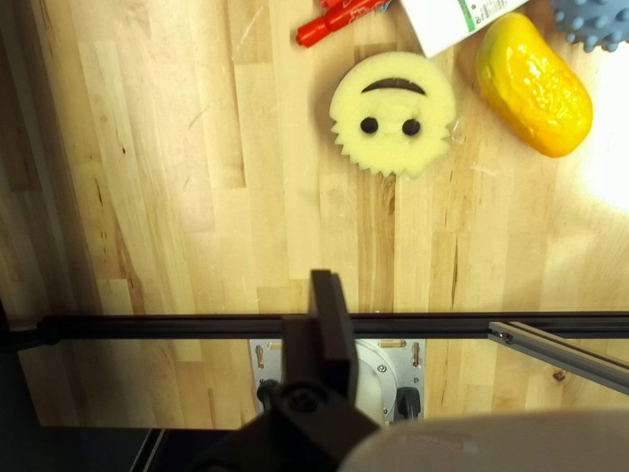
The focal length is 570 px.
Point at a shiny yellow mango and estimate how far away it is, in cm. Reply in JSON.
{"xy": [536, 91], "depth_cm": 43.6}
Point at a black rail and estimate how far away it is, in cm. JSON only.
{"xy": [182, 326], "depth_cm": 61.4}
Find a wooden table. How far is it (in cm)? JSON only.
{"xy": [160, 214], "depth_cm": 57.5}
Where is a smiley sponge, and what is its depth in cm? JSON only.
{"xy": [396, 112], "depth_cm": 47.0}
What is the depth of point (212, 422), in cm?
68.5
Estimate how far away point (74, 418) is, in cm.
71.1
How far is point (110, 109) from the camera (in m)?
0.535
